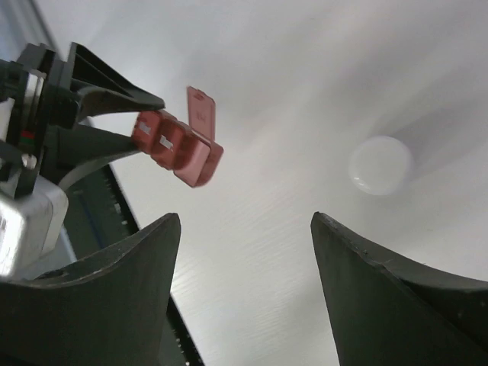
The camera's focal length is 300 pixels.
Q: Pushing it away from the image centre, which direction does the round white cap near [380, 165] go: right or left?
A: Right
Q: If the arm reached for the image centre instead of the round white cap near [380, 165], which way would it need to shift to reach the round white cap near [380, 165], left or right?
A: Right
